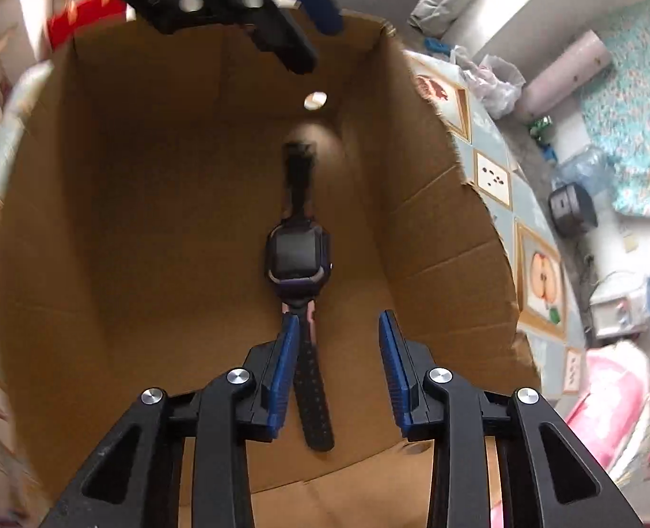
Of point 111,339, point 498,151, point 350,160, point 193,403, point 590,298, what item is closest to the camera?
point 193,403

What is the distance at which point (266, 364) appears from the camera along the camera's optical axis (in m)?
0.088

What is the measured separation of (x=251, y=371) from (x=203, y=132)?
177mm

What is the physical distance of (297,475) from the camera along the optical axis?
148mm

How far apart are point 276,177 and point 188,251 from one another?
78mm

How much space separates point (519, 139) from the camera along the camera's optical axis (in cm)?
126.6

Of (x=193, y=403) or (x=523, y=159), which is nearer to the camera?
(x=193, y=403)

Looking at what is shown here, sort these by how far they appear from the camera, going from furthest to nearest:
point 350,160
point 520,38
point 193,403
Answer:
1. point 520,38
2. point 350,160
3. point 193,403

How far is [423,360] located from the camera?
0.088m

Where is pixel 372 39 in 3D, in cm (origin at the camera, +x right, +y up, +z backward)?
(2.9, 14.7, -14.8)

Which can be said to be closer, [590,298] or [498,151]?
[498,151]

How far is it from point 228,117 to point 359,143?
0.329 feet

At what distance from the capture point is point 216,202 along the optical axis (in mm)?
177

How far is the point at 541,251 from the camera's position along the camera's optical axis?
0.282 meters

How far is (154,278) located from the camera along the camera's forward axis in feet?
0.505

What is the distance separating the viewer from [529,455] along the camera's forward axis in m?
0.045

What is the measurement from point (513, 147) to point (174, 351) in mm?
1646

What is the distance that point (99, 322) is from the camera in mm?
135

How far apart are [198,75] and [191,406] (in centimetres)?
17.6

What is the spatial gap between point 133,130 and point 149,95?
36 mm

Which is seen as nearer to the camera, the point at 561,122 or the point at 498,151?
the point at 498,151

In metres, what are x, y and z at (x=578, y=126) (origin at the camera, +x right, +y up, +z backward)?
(1.536, 0.830, -1.121)

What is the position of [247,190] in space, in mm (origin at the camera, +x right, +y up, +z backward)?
(-52, 49, -186)
